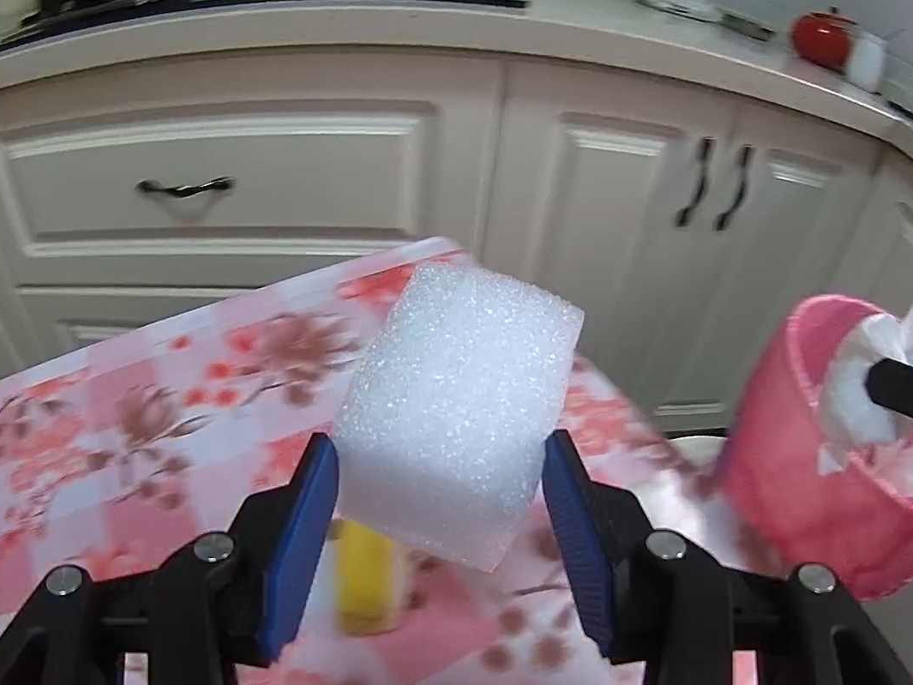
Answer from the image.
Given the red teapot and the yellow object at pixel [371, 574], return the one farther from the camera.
red teapot

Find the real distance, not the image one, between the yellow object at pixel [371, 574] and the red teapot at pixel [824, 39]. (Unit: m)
1.132

